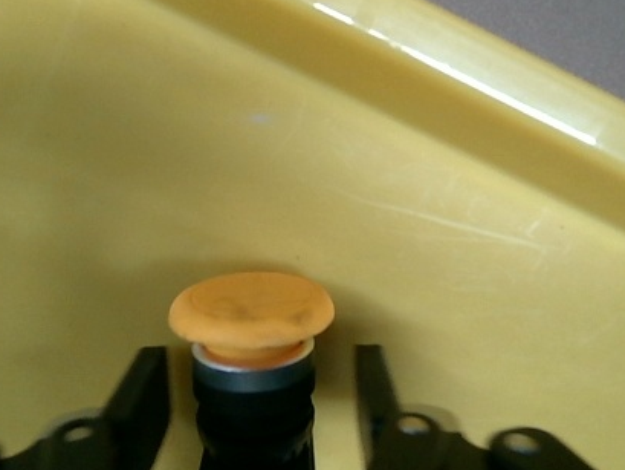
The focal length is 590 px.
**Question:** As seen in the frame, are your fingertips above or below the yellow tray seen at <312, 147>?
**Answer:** Below

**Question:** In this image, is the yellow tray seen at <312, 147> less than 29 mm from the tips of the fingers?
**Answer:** No

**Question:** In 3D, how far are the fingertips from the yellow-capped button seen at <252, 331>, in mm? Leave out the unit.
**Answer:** 44

